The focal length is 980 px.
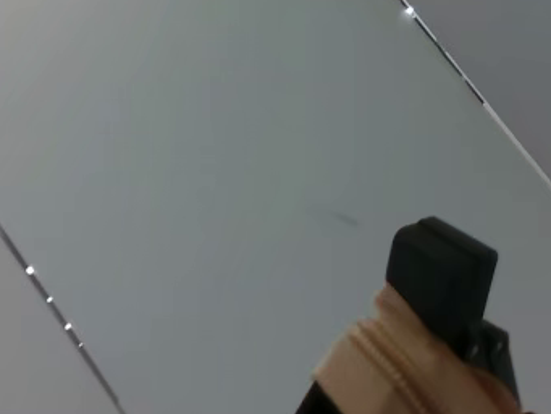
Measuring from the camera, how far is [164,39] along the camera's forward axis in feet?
2.71

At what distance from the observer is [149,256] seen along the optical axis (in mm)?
781

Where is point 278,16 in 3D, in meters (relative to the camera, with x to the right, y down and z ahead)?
(0.003, -0.163, 0.833)

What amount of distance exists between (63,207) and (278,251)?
0.571ft

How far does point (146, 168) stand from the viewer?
0.80m

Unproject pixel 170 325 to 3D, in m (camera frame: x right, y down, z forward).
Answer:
(-0.081, 0.092, 0.769)

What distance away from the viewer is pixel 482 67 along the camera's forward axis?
2.643 ft

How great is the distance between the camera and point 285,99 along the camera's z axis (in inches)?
32.11

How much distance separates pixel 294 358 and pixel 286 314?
0.03 meters

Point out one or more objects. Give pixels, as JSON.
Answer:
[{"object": "tan zipper tape", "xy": [437, 409]}]

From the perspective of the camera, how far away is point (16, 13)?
32.51 inches

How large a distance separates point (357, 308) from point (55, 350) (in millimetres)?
235

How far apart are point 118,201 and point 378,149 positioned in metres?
0.22

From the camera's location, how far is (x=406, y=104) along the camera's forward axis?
818mm

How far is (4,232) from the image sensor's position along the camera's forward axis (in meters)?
0.78
